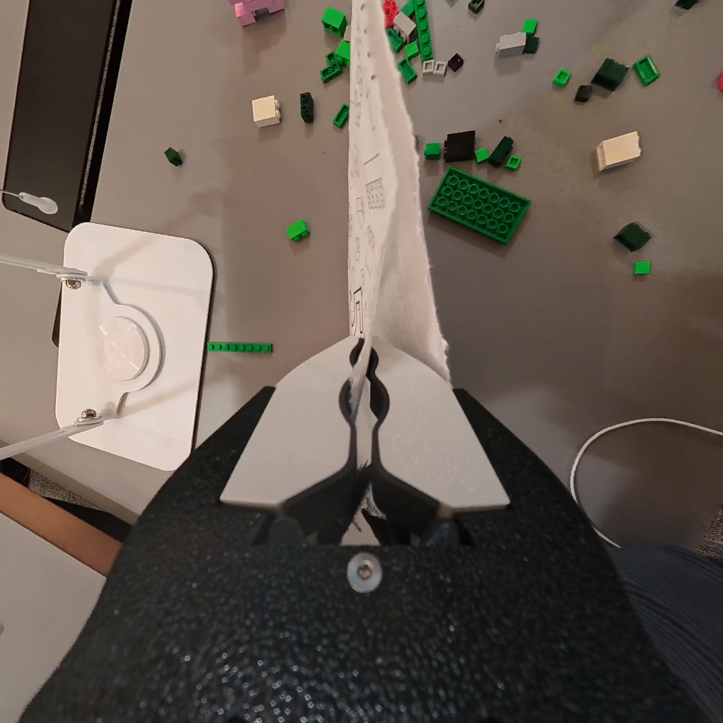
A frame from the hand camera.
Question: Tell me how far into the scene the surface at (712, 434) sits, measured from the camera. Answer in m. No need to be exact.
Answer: Somewhere near 0.21 m.

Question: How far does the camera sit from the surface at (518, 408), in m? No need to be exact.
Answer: 0.24 m.

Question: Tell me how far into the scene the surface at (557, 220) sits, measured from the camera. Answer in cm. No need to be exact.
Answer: Approximately 22 cm.

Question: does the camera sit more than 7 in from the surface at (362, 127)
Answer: No.

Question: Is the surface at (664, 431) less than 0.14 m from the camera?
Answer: No.

